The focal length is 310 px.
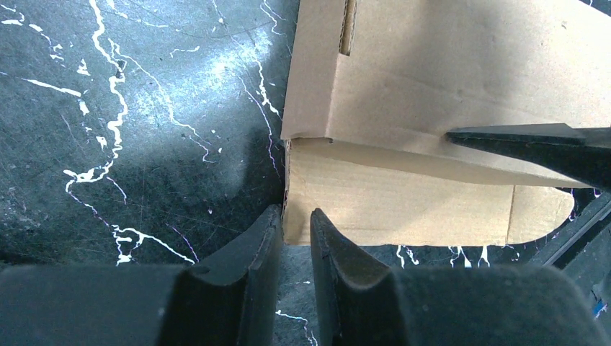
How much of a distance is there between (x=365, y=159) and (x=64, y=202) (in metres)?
0.13

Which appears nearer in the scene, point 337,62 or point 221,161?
point 337,62

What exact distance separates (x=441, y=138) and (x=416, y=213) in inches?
2.87

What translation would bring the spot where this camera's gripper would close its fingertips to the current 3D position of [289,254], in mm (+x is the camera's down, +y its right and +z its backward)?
(24, -3, -16)

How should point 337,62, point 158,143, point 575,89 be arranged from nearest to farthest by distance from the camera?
1. point 337,62
2. point 158,143
3. point 575,89

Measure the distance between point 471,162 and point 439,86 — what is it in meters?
0.04

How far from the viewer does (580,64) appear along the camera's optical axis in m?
0.16

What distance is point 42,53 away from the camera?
11.9 centimetres

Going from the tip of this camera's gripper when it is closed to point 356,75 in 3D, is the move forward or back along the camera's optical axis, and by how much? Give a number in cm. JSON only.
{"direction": "back", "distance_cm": 3.6}

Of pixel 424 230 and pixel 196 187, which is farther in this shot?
pixel 424 230

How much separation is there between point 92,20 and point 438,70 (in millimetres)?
142

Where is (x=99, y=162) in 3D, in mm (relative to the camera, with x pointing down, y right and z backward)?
(-6, -84, -129)

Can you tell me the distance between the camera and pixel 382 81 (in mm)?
117

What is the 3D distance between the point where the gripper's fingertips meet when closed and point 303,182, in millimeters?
19

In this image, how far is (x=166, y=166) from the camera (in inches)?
5.49

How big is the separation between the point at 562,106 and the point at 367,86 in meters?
0.12

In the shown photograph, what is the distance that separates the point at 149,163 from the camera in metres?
0.14

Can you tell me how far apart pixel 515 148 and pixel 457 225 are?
11.4 centimetres

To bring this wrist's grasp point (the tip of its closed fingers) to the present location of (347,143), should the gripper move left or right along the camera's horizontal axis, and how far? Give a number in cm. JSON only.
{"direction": "right", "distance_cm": 2.0}

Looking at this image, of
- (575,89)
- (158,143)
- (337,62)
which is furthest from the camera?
(575,89)

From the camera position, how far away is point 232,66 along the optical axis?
0.480ft

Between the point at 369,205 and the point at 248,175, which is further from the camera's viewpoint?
the point at 369,205

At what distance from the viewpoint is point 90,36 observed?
12.5 cm

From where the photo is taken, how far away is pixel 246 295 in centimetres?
6.1

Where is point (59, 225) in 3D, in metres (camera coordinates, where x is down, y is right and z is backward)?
(0.021, -0.099, -0.126)

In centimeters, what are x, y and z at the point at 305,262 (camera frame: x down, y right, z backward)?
(4.7, 0.3, -16.9)

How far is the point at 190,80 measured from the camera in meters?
0.14
